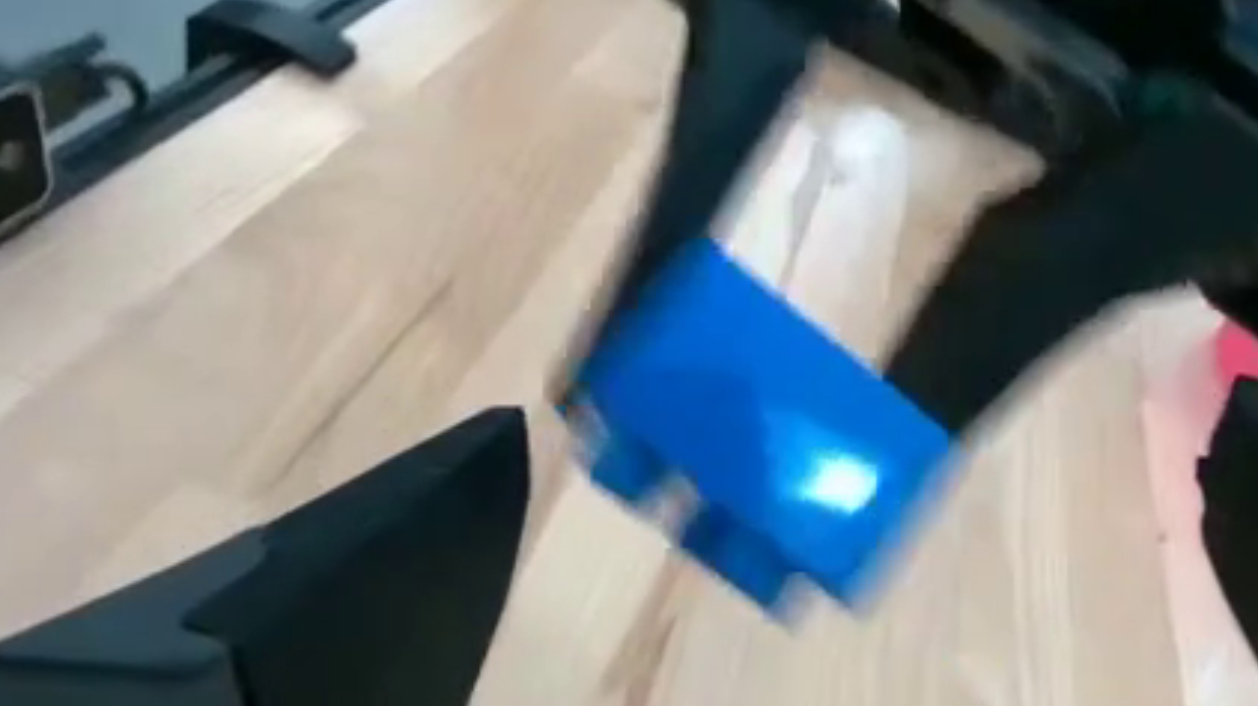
* **the blue studded block grasp width:** 33 mm
